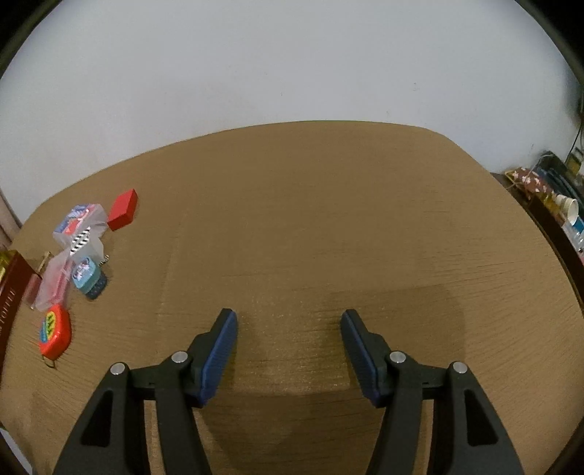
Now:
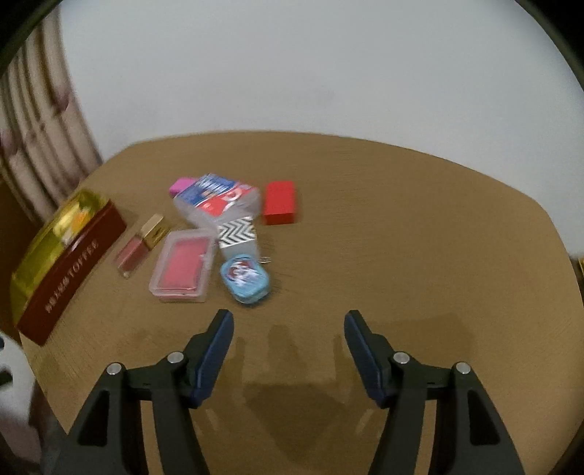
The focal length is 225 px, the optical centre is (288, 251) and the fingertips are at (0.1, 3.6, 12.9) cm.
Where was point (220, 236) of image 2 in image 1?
[71, 248]
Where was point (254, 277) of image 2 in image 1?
[87, 270]
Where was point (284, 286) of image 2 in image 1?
[115, 274]
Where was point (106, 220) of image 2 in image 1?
[17, 269]
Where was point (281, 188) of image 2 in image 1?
[125, 197]
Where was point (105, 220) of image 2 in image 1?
[16, 270]
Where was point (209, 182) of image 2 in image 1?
[74, 211]
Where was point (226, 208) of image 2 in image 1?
[77, 226]
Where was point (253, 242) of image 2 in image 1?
[88, 244]
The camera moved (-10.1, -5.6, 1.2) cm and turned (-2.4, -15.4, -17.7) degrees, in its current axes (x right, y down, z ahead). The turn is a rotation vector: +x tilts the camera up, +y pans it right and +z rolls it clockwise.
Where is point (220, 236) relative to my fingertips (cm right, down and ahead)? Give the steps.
Match in image 1: (71, 248)
Lens distortion: too large to triangulate
Depth by eye: about 18.1 cm
Right of the camera: about -5.7 cm
Down from the camera: about -1.2 cm
Offset = (right, down, depth) - fingertips = (-5.7, -1.2, 18.1) - (0.1, 3.6, 12.9) = (-5.8, -4.8, 5.2) cm
Would the fingertips close on that exact spot? no
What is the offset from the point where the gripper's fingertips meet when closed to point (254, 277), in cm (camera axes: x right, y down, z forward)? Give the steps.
Match in image 1: (87, 270)
Lens distortion: too large to triangulate
Depth by eye: about 16.5 cm
Right of the camera = (x - centre x) * depth / focal length = (254 - 288) * 16.5 / 225 = -2.5 cm
Down from the camera = (y - centre y) * depth / focal length = (277 - 251) * 16.5 / 225 = 1.9 cm
Offset = (right, down, depth) - fingertips = (-2.5, 1.9, 16.5) - (0.1, 3.6, 12.9) = (-2.6, -1.7, 3.6) cm
Would the fingertips close on that exact spot? no
